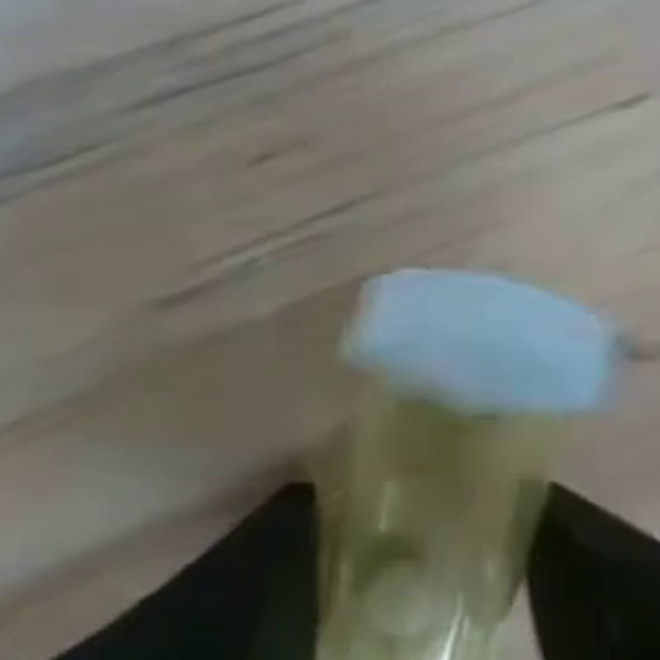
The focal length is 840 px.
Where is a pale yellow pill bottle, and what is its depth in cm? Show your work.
Position in the image: (430, 552)
Edges: (316, 493), (523, 567)
Span in the image = √((523 − 316)² + (567 − 493)²) = 220 px
Real span ≈ 2.7 cm
Distance = focal length × real span / span in the image = 840 × 2.7 / 220 = 10.3 cm
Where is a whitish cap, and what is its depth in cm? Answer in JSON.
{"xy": [482, 340], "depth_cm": 9.3}
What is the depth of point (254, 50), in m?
0.086
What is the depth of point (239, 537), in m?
0.088
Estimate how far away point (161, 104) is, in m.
0.086
